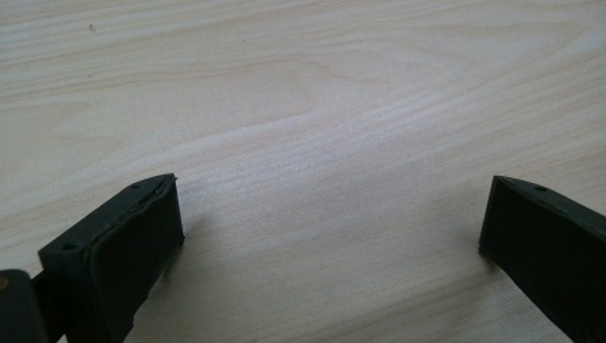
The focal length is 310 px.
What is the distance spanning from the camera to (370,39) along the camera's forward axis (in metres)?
0.138

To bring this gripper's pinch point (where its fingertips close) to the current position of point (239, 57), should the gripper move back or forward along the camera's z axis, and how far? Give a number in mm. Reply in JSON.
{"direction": "forward", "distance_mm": 20}

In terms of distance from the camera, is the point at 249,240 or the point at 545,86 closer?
the point at 249,240

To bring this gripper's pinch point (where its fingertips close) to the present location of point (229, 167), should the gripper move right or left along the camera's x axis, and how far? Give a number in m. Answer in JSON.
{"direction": "left", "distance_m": 0.036}

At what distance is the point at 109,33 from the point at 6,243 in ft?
0.314

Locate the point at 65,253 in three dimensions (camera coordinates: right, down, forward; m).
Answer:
(-0.040, 0.014, 0.052)

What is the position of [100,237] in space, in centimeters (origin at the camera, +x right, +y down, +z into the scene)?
(-3.7, 1.2, 5.7)

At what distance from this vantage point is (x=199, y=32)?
140mm

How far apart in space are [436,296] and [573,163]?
0.073m

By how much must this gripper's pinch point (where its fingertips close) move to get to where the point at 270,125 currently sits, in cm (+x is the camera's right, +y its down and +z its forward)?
(-2.2, -2.5, 0.4)

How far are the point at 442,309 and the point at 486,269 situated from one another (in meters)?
0.019

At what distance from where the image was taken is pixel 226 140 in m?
0.115

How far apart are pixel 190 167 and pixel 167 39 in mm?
68

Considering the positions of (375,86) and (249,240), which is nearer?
(249,240)

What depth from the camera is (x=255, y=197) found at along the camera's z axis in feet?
0.344

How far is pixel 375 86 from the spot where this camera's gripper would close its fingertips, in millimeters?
48

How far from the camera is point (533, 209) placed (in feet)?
0.221

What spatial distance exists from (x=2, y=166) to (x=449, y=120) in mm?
165

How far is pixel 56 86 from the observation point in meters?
0.127

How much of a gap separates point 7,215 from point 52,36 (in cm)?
8.5

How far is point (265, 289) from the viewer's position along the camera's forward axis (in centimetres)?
9.2

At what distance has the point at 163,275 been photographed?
0.308 feet

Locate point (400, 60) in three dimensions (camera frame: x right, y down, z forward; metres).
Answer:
(0.042, -0.047, 0.132)

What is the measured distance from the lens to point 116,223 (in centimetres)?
6.1
